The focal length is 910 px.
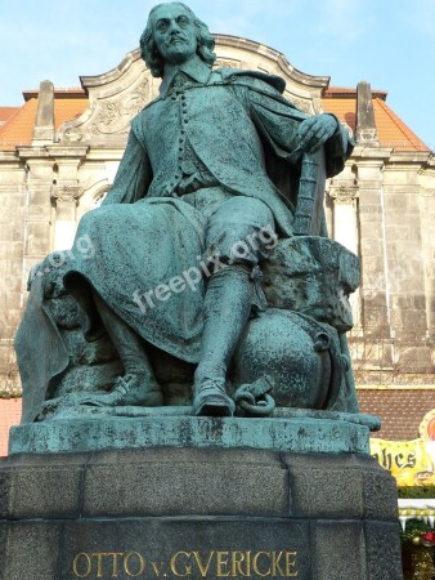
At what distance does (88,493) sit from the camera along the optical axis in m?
4.51

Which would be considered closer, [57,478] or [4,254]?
[57,478]

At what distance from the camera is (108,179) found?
33.0 m

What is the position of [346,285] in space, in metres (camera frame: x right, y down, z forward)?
(0.81, -0.03, 5.71)

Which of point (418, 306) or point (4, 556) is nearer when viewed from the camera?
point (4, 556)

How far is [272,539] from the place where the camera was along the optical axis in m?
4.41

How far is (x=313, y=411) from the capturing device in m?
5.13

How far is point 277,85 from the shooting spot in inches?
260

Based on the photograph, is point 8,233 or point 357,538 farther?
point 8,233

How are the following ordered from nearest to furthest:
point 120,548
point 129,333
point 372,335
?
point 120,548 < point 129,333 < point 372,335

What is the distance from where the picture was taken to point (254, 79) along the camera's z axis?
21.2 ft

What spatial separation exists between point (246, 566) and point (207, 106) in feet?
10.4

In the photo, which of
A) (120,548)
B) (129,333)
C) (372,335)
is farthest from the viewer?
(372,335)

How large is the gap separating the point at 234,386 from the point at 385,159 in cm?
2910

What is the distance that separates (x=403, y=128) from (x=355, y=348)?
10.5m

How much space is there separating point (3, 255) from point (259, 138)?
2802 cm

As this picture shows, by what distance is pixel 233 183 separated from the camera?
5.89 m

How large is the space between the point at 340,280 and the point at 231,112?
142cm

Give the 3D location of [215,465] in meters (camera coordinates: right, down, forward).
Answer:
(-0.01, 0.87, 4.48)

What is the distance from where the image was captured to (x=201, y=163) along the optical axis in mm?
5994

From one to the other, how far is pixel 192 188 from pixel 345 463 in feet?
7.14

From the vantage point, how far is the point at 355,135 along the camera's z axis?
1318 inches

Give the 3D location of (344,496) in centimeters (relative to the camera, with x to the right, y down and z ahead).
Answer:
(64, 105, 458)
